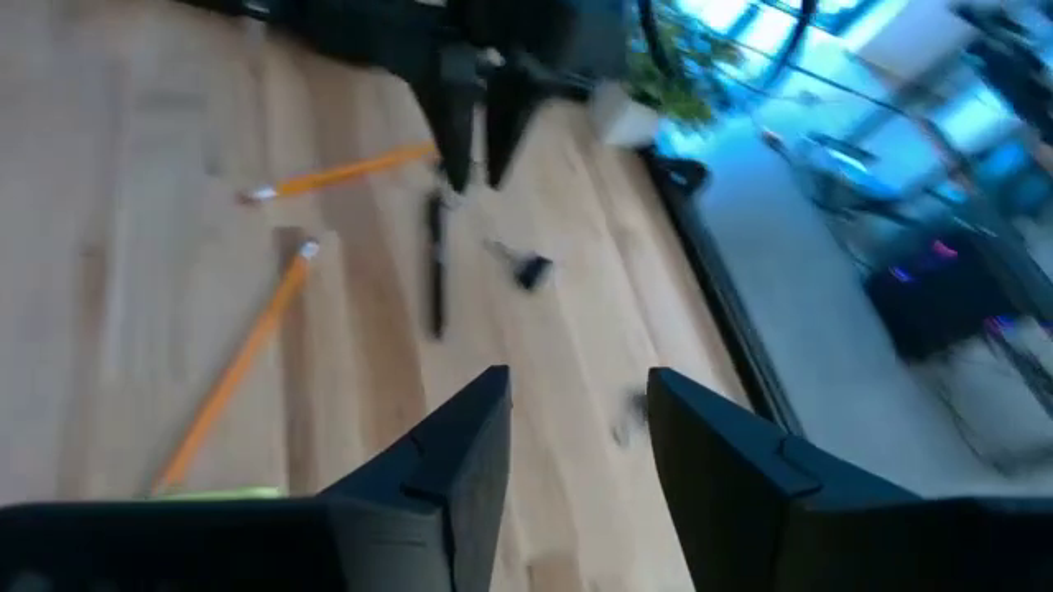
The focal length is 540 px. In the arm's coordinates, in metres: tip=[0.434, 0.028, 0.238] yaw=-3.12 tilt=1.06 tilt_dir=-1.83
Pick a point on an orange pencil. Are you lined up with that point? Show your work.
Orange pencil: pixel (170, 477)
Where the gripper would land if lowered vertically: (354, 573)
Offset right in the image ≈ -0.101 m
Offset up in the image ≈ 0.035 m
Image right, in the arm's axes = (cos(yaw), sin(yaw)) = (cos(-3.12), sin(-3.12)) = (-1.000, -0.022)
Image up, in the arm's axes = (-sin(yaw), cos(yaw)) = (0.022, -1.000)
Move = offset right * image right + offset up * image up = -0.101 * (-1.000, -0.022) + 0.035 * (0.022, -1.000) = (0.102, -0.033) m
New position = tip + move = (0.434, 0.028) + (0.102, -0.033) = (0.536, -0.005) m
Length of the move = sqrt(0.102^2 + (-0.033)^2) = 0.107 m
Lined up (within 0.02 m)? 0.107 >= 0.02, so no
